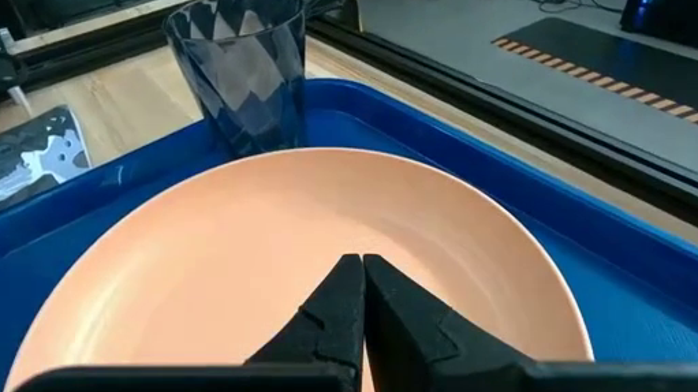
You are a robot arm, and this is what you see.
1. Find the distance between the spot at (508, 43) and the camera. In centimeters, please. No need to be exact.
245 cm
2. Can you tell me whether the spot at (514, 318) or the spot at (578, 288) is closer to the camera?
the spot at (514, 318)
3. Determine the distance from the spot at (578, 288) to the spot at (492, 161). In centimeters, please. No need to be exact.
9 cm
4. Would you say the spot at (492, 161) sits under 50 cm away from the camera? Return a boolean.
true
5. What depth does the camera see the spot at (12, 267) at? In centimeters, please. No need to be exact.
27 cm
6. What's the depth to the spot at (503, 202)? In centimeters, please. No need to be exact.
30 cm
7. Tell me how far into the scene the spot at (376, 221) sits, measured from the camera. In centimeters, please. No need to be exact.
27 cm
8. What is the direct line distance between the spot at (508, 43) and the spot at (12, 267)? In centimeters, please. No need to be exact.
259 cm
